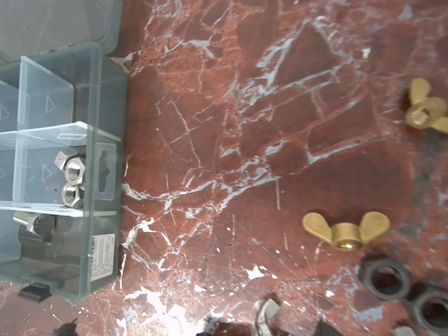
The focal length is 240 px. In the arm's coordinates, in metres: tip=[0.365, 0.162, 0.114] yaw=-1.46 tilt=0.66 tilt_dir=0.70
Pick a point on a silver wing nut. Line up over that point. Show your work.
Silver wing nut: pixel (269, 331)
Going straight down, the gripper lands at: (242, 274)
Gap right in the picture ≈ 0.022 m
Gap up in the picture ≈ -0.032 m
Picture right, in the arm's axes = (cos(yaw), sin(yaw)) = (cos(-1.46), sin(-1.46)) = (0.111, -0.994)
Picture up, in the arm's axes = (-sin(yaw), cos(yaw)) = (0.994, 0.111)
Move = gap right × picture right + gap up × picture up = 0.022 × (0.111, -0.994) + (-0.032) × (0.994, 0.111) = (-0.029, -0.025) m
New position = tip + move = (0.365, 0.162) + (-0.029, -0.025) = (0.336, 0.137) m
Distance to move = √((-0.029)² + (-0.025)²) = 0.038 m
Already lined up (within 0.02 m)? 0.038 ≥ 0.02, so no
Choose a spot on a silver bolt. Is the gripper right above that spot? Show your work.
Silver bolt: pixel (35, 222)
Going straight down, the gripper lands at: (242, 274)
Gap right in the picture ≈ -0.207 m
Gap up in the picture ≈ 0.038 m
Picture right, in the arm's axes = (cos(yaw), sin(yaw)) = (cos(-1.46), sin(-1.46)) = (0.111, -0.994)
Picture up, in the arm's axes = (-sin(yaw), cos(yaw)) = (0.994, 0.111)
Move = gap right × picture right + gap up × picture up = -0.207 × (0.111, -0.994) + 0.038 × (0.994, 0.111) = (0.015, 0.210) m
New position = tip + move = (0.365, 0.162) + (0.015, 0.210) = (0.380, 0.372) m
Distance to move = √(0.015² + 0.210²) = 0.211 m
Lined up (within 0.02 m)? 0.211 ≥ 0.02, so no
